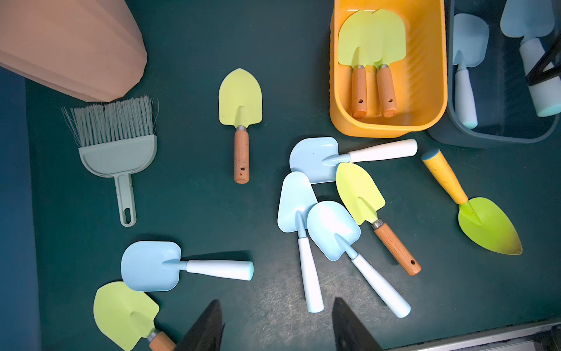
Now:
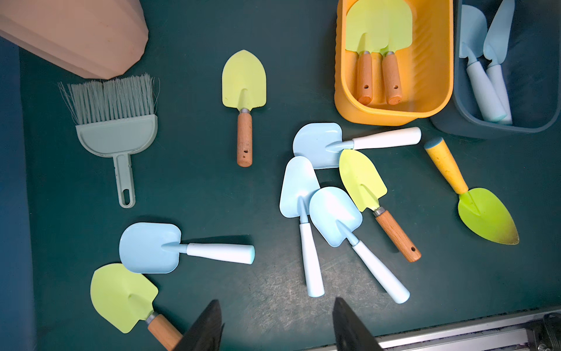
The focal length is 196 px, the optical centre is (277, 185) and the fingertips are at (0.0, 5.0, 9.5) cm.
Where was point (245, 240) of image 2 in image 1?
[244, 255]
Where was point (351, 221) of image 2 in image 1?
[350, 234]
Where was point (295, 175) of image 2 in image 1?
[292, 191]
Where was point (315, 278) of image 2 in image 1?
[314, 293]
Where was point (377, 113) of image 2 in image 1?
[371, 128]
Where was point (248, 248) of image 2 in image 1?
[247, 264]
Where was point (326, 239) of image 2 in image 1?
[325, 253]
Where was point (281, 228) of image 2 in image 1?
[280, 243]
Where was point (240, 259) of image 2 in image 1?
[239, 276]
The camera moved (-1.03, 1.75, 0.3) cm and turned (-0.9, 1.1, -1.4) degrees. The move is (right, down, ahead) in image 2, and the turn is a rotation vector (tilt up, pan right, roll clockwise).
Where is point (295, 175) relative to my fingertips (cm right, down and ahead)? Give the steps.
Match in image 1: (292, 191)
Lens distortion: small, but non-square pixels can throw off triangulation
Depth by eye ≈ 30.7 cm
Right of the camera ≈ 2.9 cm
Down from the camera ≈ -1.4 cm
Offset = (right, down, depth) - fingertips = (2.9, -1.4, 30.7) - (0.0, 5.0, 9.5) = (2.9, -6.4, 21.2) cm
Is that point where the fingertips would close? no
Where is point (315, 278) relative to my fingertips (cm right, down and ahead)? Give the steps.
Match in image 1: (314, 293)
Lens distortion: small
Without the rotation = (314, 293) rotated by (0.9, -1.1, 1.4) degrees = (307, 289)
Parallax in y = 289 - 278 = 11 px
Pixels from centre = 289 - 185 = 104 px
Depth = (focal length × move down - pixels from centre × move ahead) / parallax = (196 × 1.75 - 104 × 0.3) / 11 = (343 - 31.2) / 11 = 311.8 / 11 = 28.3 cm
Right of the camera ≈ 5.5 cm
Down from the camera ≈ 12.5 cm
Offset = (right, down, depth) - fingertips = (5.5, 12.5, 28.3) - (0.0, 5.0, 9.5) = (5.5, 7.5, 18.8) cm
Is that point where the fingertips would close? no
